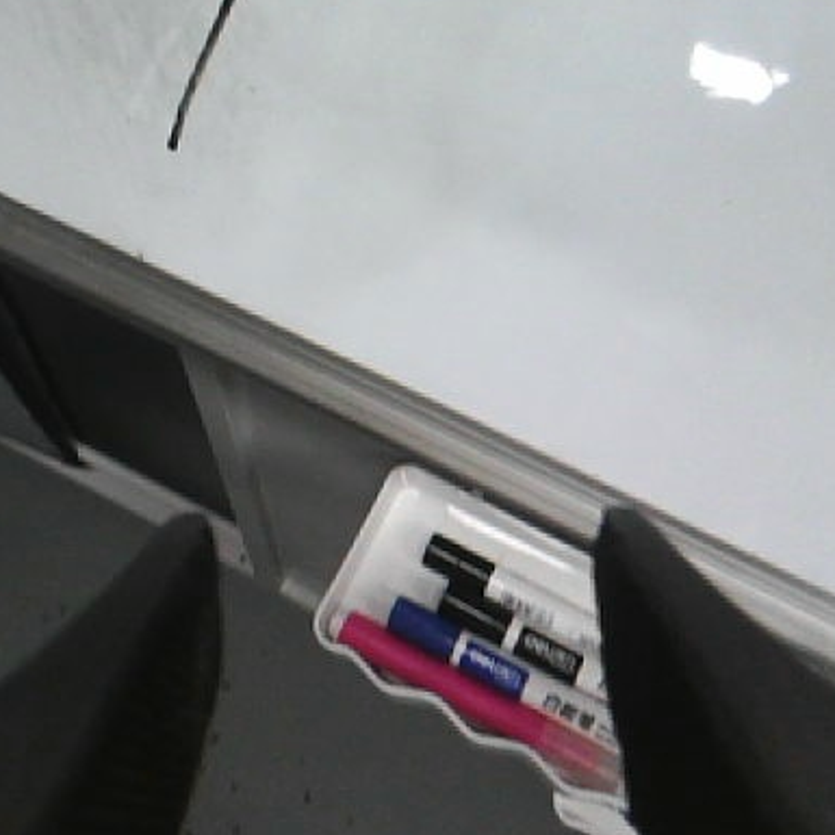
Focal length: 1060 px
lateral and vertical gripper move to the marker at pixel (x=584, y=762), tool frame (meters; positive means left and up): -0.070, -0.254
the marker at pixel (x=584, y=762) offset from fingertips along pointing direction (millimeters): 236
